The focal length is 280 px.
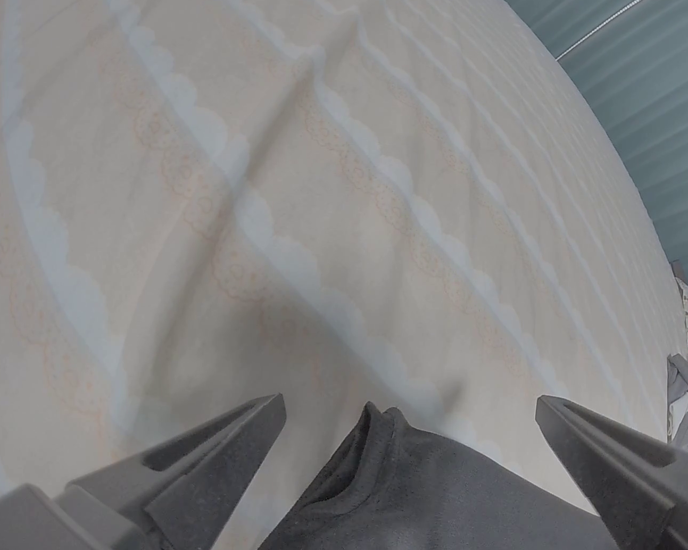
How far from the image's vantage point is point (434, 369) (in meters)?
0.125

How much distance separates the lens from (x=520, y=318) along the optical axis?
159 millimetres

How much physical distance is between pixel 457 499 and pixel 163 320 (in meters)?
0.140

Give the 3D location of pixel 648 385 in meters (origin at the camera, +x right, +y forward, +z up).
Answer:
(0.467, 0.249, -0.186)

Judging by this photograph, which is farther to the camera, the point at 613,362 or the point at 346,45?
the point at 613,362

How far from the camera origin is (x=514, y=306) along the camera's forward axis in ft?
0.522

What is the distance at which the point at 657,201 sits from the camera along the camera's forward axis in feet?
2.521

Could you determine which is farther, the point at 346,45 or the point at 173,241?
the point at 346,45

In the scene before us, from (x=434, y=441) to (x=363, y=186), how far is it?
0.126 metres

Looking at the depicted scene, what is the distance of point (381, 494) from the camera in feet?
0.300

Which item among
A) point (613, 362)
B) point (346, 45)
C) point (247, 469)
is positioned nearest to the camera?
point (247, 469)

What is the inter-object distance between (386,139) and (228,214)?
100 millimetres

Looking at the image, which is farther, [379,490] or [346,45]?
[346,45]

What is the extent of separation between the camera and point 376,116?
15.5 cm

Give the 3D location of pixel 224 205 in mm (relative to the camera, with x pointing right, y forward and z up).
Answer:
(-47, 106, 27)

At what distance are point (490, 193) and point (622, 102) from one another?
135.5cm

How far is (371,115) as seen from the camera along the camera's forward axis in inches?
6.03

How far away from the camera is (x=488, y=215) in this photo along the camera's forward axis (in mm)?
172

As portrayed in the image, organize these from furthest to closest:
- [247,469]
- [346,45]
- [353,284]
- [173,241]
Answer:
[346,45] > [353,284] > [173,241] > [247,469]

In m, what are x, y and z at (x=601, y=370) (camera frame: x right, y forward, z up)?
(0.247, 0.189, -0.099)

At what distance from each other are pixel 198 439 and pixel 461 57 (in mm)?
372

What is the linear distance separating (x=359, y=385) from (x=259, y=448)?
0.046 metres

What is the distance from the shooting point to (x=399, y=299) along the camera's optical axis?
12.8 cm
